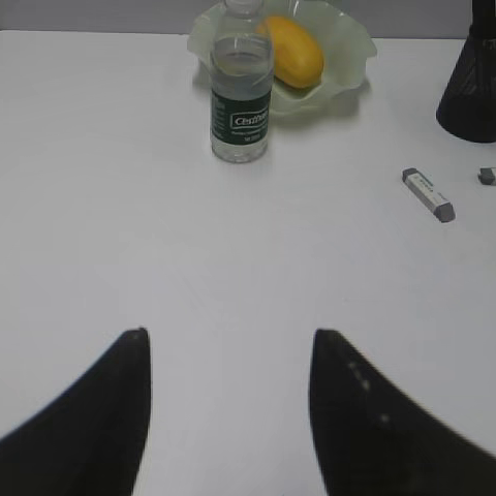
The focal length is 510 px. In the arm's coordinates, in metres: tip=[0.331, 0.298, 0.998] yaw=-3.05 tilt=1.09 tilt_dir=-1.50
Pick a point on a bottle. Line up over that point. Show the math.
Bottle: at (241, 98)
Where the gripper would land: below the picture
Offset right in the picture ≈ 0.022 m
Offset up in the picture ≈ 0.340 m
Picture right, in the arm's axes = (cos(yaw), sin(yaw)) = (cos(-3.05), sin(-3.05)) = (-0.996, -0.091)
Picture up, in the arm's axes = (-sin(yaw), cos(yaw)) = (0.091, -0.996)
Move = offset right * picture right + offset up * picture up = 0.022 * (-0.996, -0.091) + 0.340 * (0.091, -0.996) = (0.009, -0.341) m
New position = tip + move = (0.331, 0.298) + (0.009, -0.341) = (0.340, -0.043) m
Distance to move = sqrt(0.009^2 + (-0.341)^2) = 0.341 m
Already lined up (within 0.02 m)? 0.341 >= 0.02, so no
